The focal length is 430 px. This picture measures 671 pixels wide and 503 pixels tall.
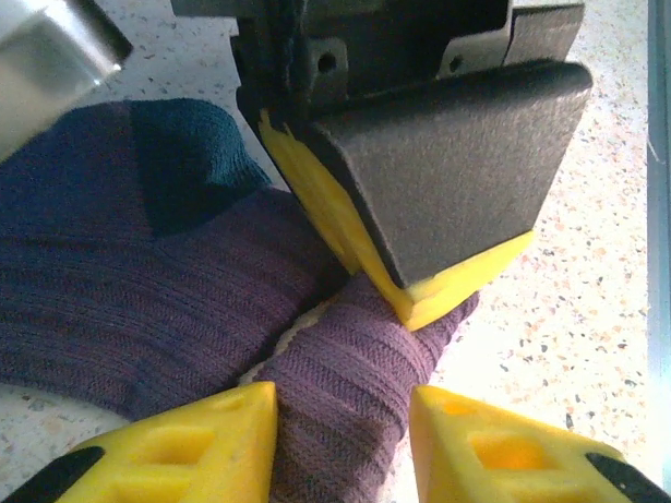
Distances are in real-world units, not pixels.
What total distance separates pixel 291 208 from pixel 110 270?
0.178ft

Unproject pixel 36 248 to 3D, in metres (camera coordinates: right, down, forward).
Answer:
(-0.084, -0.001, 0.118)

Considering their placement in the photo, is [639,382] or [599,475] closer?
[599,475]

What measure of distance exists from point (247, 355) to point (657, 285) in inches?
6.87

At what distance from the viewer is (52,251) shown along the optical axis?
0.118 metres

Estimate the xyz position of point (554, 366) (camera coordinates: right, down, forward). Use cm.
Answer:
(7.7, 4.0, 14.8)

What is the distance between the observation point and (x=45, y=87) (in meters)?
0.048

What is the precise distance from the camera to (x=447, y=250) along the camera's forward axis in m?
0.084

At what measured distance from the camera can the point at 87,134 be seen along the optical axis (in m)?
0.132

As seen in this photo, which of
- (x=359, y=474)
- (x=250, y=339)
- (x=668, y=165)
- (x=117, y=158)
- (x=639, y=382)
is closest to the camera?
(x=359, y=474)

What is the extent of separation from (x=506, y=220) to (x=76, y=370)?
0.110 m

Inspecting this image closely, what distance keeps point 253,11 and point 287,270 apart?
71mm

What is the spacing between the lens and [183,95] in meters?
0.161

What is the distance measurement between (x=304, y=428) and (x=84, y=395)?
59 mm

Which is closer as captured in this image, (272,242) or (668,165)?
(272,242)

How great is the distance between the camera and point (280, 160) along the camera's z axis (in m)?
0.101

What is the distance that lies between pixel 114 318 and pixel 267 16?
88 mm

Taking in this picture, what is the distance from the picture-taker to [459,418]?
7.3 cm

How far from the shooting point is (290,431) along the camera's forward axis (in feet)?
0.300

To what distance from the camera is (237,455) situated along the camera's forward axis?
0.065 metres

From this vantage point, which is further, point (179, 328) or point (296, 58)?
point (179, 328)

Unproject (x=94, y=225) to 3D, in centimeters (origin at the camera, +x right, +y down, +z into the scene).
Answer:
(-7.0, -0.8, 12.3)

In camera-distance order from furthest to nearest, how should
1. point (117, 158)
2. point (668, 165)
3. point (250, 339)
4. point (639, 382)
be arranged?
point (668, 165)
point (639, 382)
point (117, 158)
point (250, 339)
